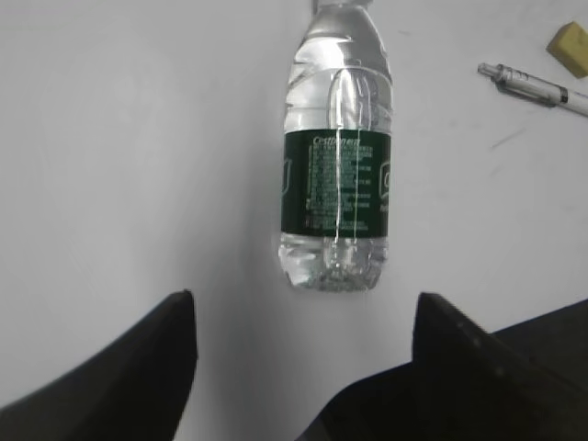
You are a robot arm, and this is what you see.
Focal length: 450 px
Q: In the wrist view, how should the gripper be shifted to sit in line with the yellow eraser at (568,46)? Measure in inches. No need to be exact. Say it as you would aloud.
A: Right: seven inches, then up: three inches.
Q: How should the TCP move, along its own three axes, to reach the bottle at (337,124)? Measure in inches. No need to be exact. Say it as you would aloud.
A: Right: one inch, then up: one inch, then forward: five inches.
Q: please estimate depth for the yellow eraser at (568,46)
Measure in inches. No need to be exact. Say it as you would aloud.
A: Twelve inches.
